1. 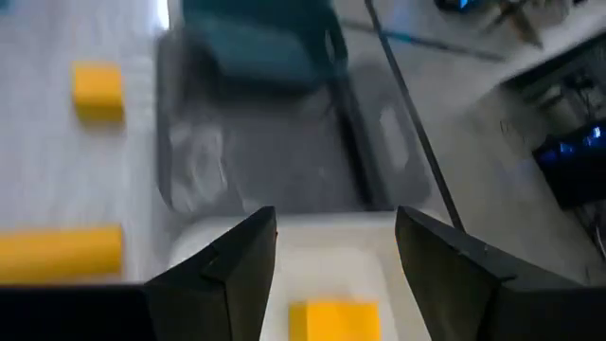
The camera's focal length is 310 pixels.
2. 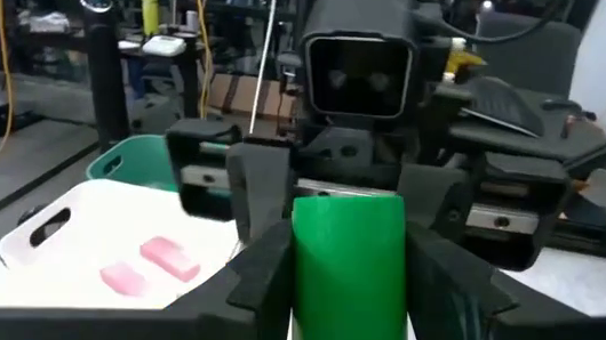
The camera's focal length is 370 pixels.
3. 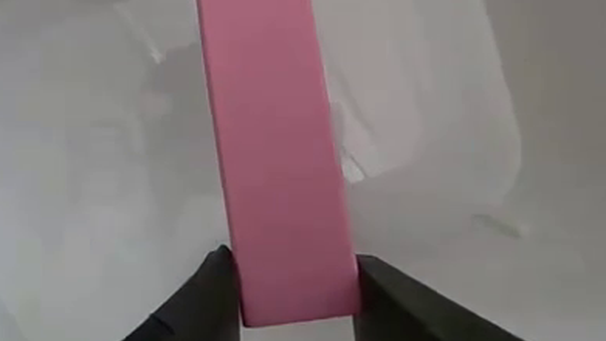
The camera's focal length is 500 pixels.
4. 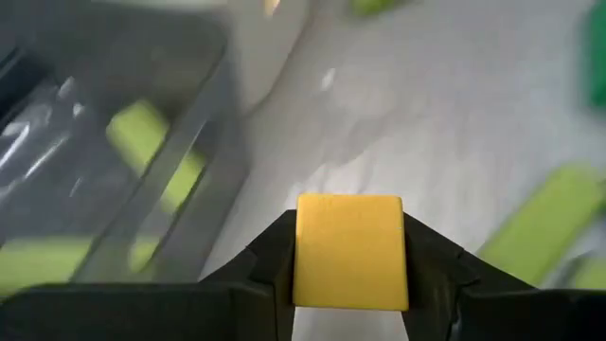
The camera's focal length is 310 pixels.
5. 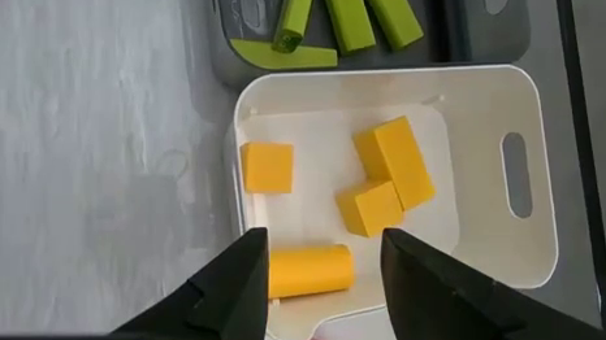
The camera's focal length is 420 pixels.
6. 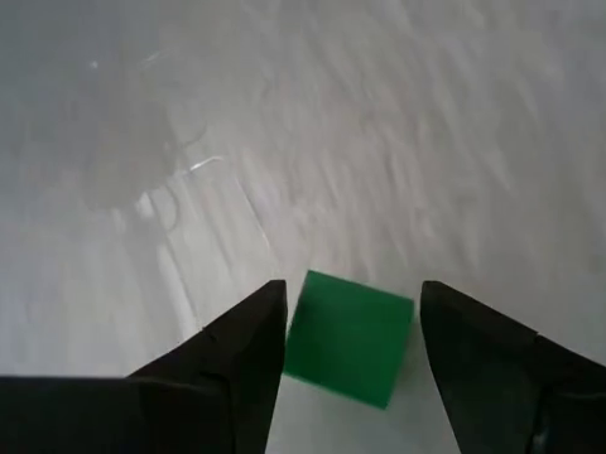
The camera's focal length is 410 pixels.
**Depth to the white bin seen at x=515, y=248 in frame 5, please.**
It's 293 mm away.

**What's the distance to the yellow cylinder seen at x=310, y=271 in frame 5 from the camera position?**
Maybe 269 mm.

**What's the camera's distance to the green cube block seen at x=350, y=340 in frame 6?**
109 mm or so.

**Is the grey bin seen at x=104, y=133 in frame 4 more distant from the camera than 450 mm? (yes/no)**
No.

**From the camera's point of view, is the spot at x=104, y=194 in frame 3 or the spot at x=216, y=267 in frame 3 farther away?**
That's the spot at x=104, y=194 in frame 3.

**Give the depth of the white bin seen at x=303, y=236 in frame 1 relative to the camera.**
Roughly 263 mm from the viewpoint.

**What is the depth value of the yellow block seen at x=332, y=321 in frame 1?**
Maybe 218 mm.

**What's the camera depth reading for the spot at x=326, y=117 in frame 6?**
167 mm.

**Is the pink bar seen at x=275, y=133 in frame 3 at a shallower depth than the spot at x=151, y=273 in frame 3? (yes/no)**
Yes.

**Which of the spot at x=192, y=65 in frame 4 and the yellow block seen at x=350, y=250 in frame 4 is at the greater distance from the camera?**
The spot at x=192, y=65 in frame 4 is further away.

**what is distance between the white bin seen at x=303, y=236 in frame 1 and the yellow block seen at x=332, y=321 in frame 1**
~71 mm

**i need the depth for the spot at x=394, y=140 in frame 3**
It's about 171 mm away.

